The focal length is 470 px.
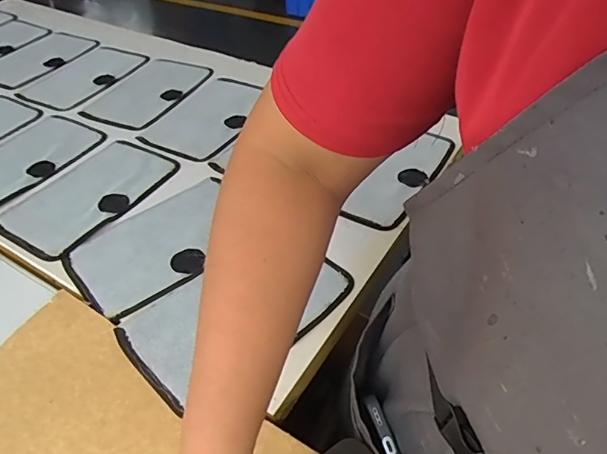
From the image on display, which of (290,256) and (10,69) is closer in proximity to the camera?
(290,256)

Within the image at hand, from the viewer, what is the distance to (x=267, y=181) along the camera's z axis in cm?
27.4

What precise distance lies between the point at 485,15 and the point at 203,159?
0.546 m

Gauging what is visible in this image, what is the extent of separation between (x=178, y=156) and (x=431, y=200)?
53.4cm

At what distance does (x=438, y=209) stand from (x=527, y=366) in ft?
0.232

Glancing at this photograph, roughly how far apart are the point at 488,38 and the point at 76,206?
56.8 cm

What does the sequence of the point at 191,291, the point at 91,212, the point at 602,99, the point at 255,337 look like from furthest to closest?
1. the point at 91,212
2. the point at 191,291
3. the point at 255,337
4. the point at 602,99

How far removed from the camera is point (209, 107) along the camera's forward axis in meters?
0.777

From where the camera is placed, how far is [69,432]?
40.0 cm

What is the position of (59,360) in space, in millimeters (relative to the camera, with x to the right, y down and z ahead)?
(-236, 130, 452)

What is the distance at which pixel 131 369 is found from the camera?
17.49 inches

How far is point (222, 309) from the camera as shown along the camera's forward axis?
0.269 meters

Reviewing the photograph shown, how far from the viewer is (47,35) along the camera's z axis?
3.243ft

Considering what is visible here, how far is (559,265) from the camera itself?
0.470 ft

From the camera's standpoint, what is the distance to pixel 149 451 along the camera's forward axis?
38.8 cm

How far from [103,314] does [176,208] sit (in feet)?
0.553

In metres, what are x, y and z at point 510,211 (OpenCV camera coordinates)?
(0.069, -0.005, 0.160)

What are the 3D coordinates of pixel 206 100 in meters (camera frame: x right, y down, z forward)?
(-0.162, -0.212, 0.794)

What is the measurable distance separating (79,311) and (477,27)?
0.456m

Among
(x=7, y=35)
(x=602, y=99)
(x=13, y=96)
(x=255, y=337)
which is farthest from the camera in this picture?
(x=7, y=35)

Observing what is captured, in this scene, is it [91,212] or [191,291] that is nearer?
[191,291]

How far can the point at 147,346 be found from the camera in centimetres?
45.3

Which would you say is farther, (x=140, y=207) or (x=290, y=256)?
(x=140, y=207)
